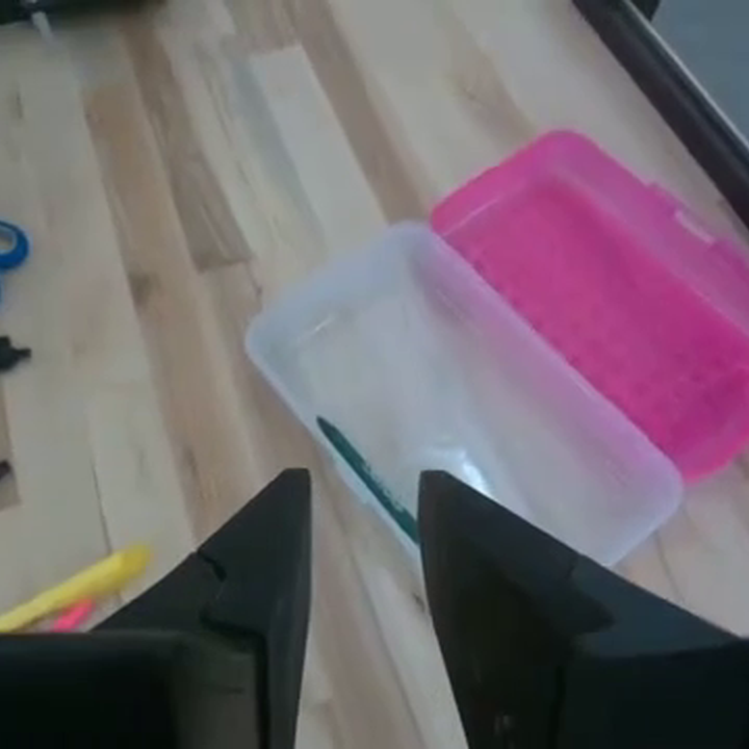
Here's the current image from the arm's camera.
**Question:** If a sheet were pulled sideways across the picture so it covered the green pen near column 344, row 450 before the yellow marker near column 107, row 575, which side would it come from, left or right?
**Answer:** right

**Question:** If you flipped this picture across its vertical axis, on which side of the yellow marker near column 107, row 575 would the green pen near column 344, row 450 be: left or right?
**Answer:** left

